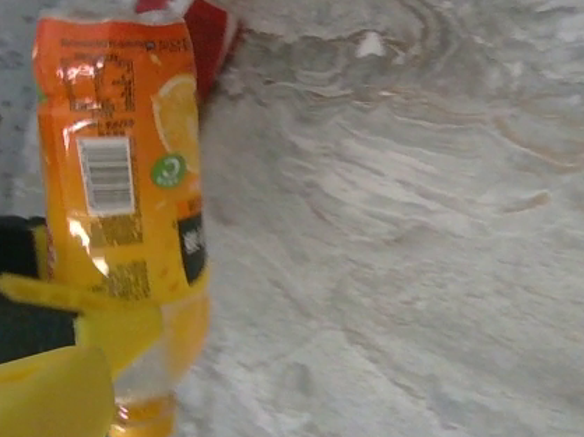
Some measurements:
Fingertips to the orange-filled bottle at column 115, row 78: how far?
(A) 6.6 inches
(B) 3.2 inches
A
